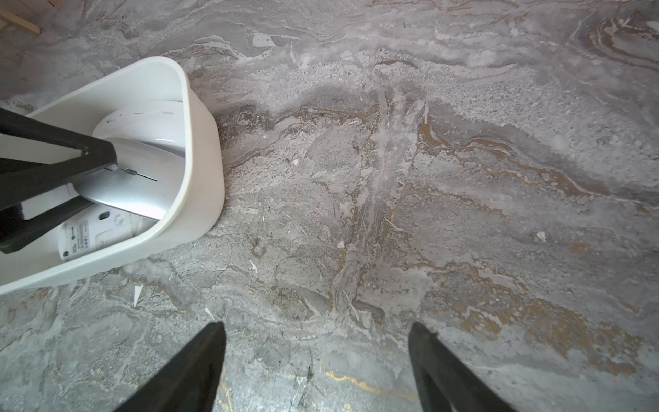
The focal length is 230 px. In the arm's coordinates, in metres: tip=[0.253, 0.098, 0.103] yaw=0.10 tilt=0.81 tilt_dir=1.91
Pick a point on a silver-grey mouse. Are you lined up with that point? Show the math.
Silver-grey mouse: at (140, 187)
Spot straight below the gripper: (347, 311)
Error right in the picture ≈ -0.164 m
Error up in the picture ≈ 0.090 m
Picture right, in the arm's axes = (cos(yaw), sin(yaw)) = (cos(0.10), sin(0.10)) = (0.995, 0.100)
Picture up, in the arm's axes = (-sin(yaw), cos(yaw)) = (-0.100, 0.995)
Move = error right * picture right + error up * picture up = -0.164 * (0.995, 0.100) + 0.090 * (-0.100, 0.995) = (-0.172, 0.073) m
New position = tip + move = (0.253, 0.098) + (-0.172, 0.073) = (0.081, 0.171) m
Length of the move = sqrt((-0.172)^2 + 0.073^2) = 0.187 m
Lined up (within 0.02 m)? 0.187 >= 0.02, so no
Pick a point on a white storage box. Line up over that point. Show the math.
White storage box: at (154, 79)
Spot straight below the gripper: (347, 311)
Error right in the picture ≈ -0.174 m
Error up in the picture ≈ 0.196 m
Picture right, in the arm's axes = (cos(yaw), sin(yaw)) = (cos(0.10), sin(0.10)) = (0.995, 0.100)
Picture up, in the arm's axes = (-sin(yaw), cos(yaw)) = (-0.100, 0.995)
Move = error right * picture right + error up * picture up = -0.174 * (0.995, 0.100) + 0.196 * (-0.100, 0.995) = (-0.193, 0.178) m
New position = tip + move = (0.253, 0.098) + (-0.193, 0.178) = (0.060, 0.276) m
Length of the move = sqrt((-0.193)^2 + 0.178^2) = 0.263 m
Lined up to begin with (within 0.02 m)? 0.263 >= 0.02, so no
